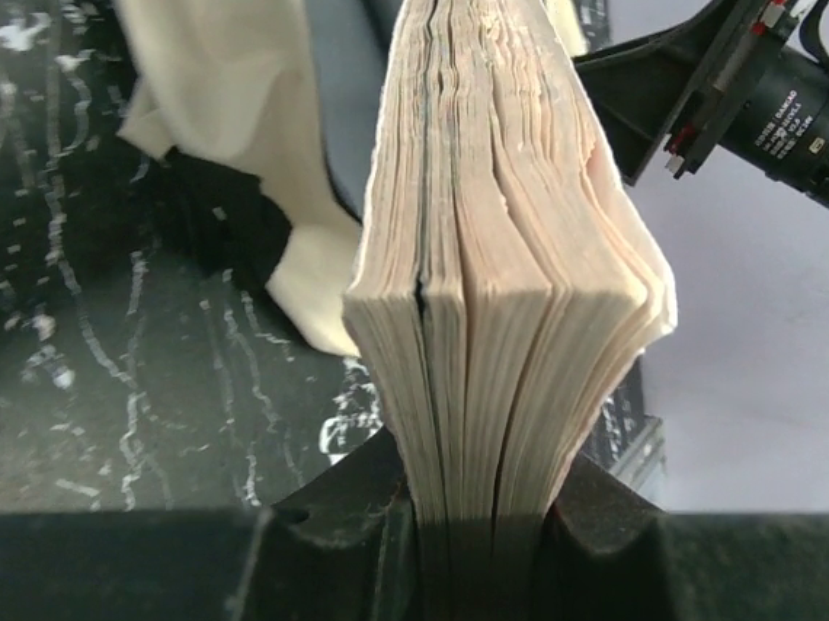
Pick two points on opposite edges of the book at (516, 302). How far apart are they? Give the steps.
Physical size ≈ 3.6 cm
Edge pixels: (356, 343), (666, 265)
Apparent size = sqrt((666 - 356)^2 + (343 - 265)^2) = 320 px
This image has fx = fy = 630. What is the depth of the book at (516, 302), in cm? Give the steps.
Distance from the camera = focal length * physical size / apparent size = 630 * 3.6 / 320 = 7.1 cm
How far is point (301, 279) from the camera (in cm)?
29.9
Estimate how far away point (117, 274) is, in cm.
26.6
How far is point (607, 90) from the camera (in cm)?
30.6
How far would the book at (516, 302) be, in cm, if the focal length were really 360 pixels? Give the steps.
Distance from the camera = focal length * physical size / apparent size = 360 * 3.6 / 320 = 4.0 cm
